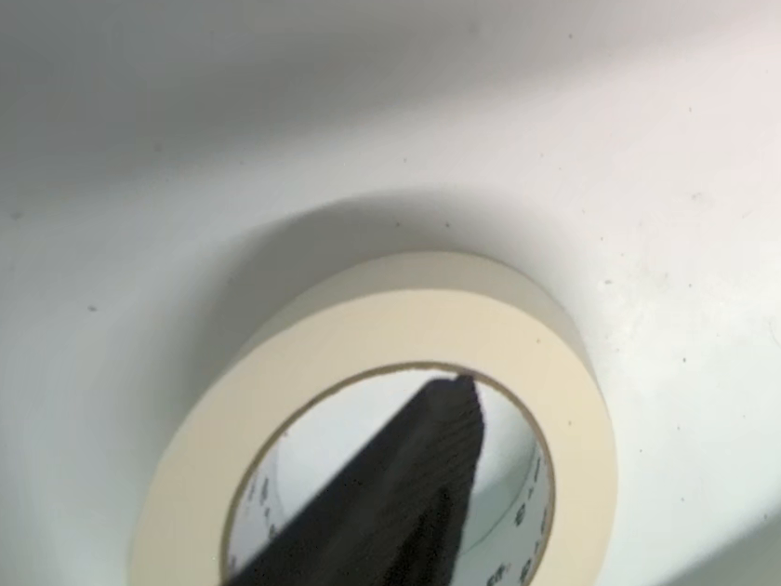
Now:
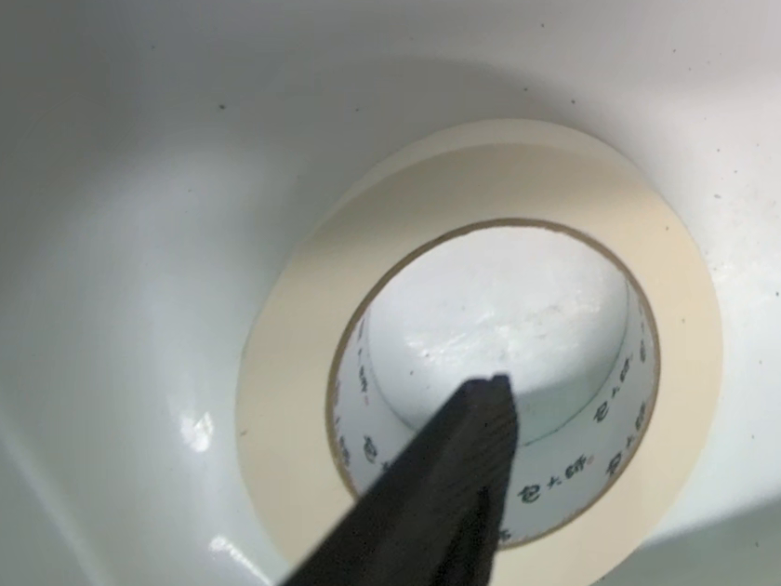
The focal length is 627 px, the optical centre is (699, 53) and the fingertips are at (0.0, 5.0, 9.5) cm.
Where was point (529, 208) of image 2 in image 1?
[401, 354]
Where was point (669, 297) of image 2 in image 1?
[552, 406]
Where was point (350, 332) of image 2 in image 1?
[241, 493]
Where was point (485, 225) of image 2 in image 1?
[368, 374]
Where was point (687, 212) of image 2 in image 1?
[578, 305]
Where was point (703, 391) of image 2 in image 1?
[603, 481]
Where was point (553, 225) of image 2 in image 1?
[427, 364]
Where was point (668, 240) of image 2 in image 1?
[545, 351]
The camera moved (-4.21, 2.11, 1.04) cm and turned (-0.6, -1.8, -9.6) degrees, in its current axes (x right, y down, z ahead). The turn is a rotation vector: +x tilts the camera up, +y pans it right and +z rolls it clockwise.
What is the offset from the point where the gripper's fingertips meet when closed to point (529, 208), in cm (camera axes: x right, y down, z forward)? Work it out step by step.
Match in image 1: (401, 354)
Lens distortion: small
Corrected for the turn = (401, 354) rotated by (0.6, 1.8, 9.6) degrees = (382, 290)
Parallax in x = 382 - 529 = -147 px
Pixels from centre = 382 - 699 = -317 px
Depth = (focal length * move right - pixels from centre * move ahead) / parallax = (627 * (-4.21) - (-317) * 1.04) / (-147) = (-2639.67 - (-329.68)) / (-147) = -2309.99 / (-147) = 15.7 cm
Right of the camera ≈ -4.3 cm
Down from the camera ≈ 3.6 cm
Offset = (right, down, depth) - fingertips = (-4.3, 3.6, 15.7) - (0.0, 5.0, 9.5) = (-4.3, -1.4, 6.2) cm
If I closed now, would that point be between the fingertips? no
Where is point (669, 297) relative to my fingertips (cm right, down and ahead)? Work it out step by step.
Match in image 1: (552, 406)
Lens distortion: small
Corrected for the turn = (552, 406) rotated by (0.6, 1.8, 9.6) degrees = (518, 367)
Parallax in x = 518 - 669 = -151 px
Pixels from centre = 518 - 699 = -181 px
Depth = (focal length * move right - pixels from centre * move ahead) / parallax = (627 * (-4.21) - (-181) * 1.04) / (-151) = (-2639.67 - (-188.24)) / (-151) = -2451.43 / (-151) = 16.2 cm
Right of the camera ≈ -0.8 cm
Down from the camera ≈ 5.9 cm
Offset = (right, down, depth) - fingertips = (-0.8, 5.9, 16.2) - (0.0, 5.0, 9.5) = (-0.8, 0.9, 6.7) cm
If I closed now, would that point be between the fingertips? no
